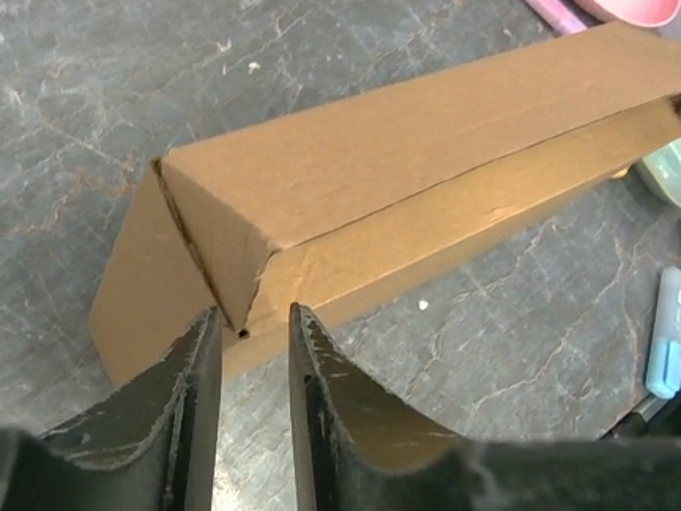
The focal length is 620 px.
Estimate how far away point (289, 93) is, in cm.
43.6
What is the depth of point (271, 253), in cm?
15.9
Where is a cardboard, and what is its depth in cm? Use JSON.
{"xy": [341, 204], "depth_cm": 17.3}
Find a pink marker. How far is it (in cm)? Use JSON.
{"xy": [561, 19], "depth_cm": 57.0}
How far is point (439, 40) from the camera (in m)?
0.515
